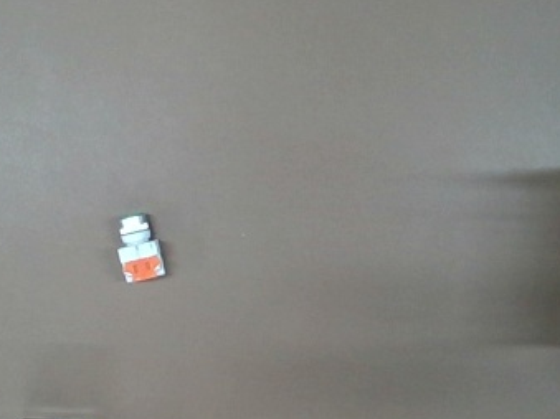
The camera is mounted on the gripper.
### If I'm looking through this camera, how far away is the surface at (281, 56) (centimetres)?
~62.9 centimetres

### Please report the distance between the lens and the surface at (465, 121). In centimetres, please.
~64.6 centimetres

### Is the orange-red block at (139, 248) less than 90 centimetres from the camera? (yes/no)
yes

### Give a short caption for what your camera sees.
Small white and orange object on a brown surface

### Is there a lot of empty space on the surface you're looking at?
Yes, most of it.

### So how far away from us is the surface at (33, 101) in this picture (centimetres)?
~60.6 centimetres

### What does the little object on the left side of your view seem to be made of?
It seems to be made of plastic.

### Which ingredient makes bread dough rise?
Yeast

